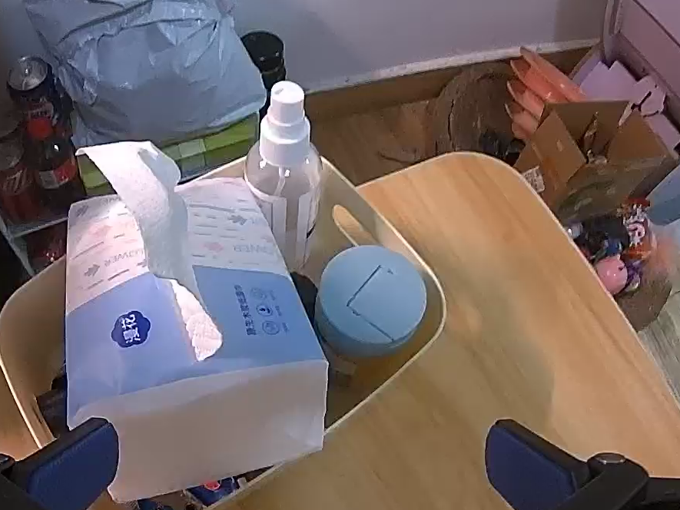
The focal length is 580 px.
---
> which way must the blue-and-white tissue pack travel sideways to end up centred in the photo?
right
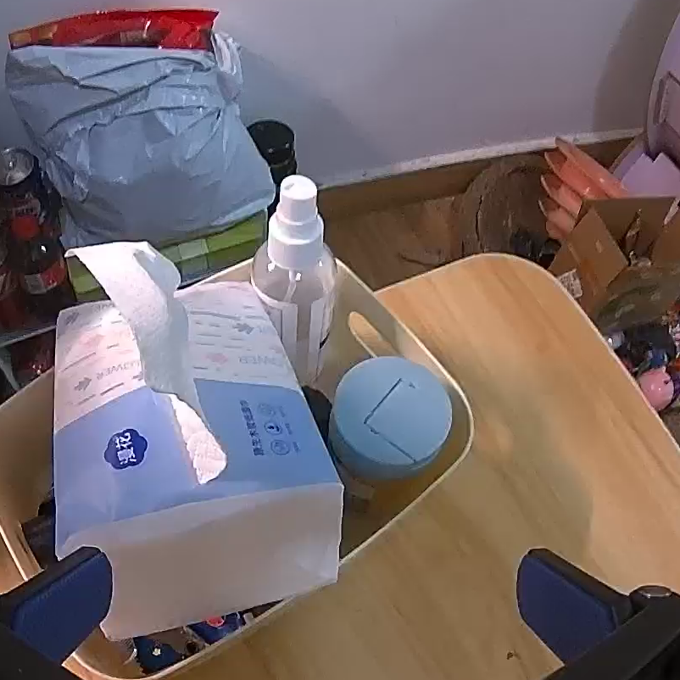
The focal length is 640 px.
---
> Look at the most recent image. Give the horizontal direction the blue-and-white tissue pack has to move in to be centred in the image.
right
